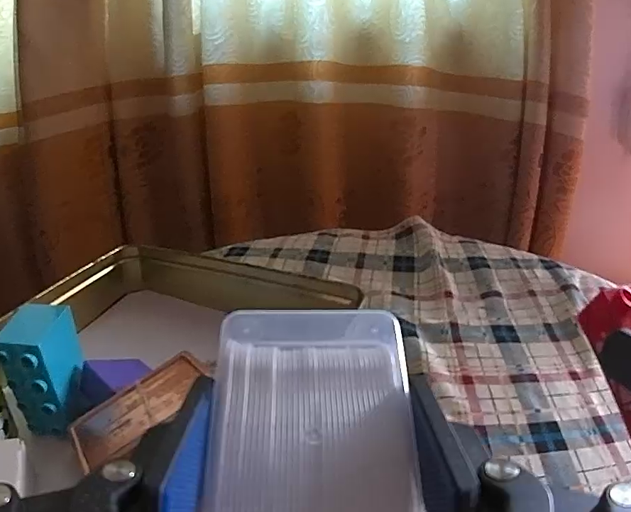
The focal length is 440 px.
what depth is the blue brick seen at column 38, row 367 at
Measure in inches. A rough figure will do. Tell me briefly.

I'd say 7 in.

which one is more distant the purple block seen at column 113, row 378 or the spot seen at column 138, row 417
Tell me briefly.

The purple block lies farther out.

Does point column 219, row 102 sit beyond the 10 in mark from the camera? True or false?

True

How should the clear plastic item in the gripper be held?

Grip it gently but firmly by its sides so it neither slips nor cracks.

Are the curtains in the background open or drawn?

The curtains are drawn, with light showing through their upper part.

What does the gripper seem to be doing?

It seems to be picking up or moving a clear plastic item near a metal tray holding small objects.

